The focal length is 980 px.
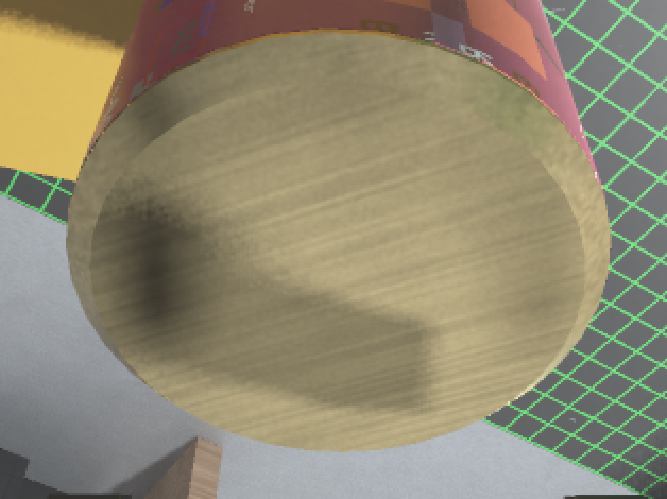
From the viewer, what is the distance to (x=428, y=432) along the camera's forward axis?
150mm

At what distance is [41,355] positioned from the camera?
5.114 feet

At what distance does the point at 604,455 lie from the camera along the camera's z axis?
32.5 centimetres

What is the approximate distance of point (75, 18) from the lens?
0.227 metres

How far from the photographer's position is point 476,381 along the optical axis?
0.466ft

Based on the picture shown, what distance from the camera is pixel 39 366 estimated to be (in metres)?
1.575

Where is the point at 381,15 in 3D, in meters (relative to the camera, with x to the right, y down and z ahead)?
(0.006, -0.028, 0.115)

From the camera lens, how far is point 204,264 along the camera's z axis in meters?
0.129

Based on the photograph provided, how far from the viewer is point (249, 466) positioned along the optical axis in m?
1.728
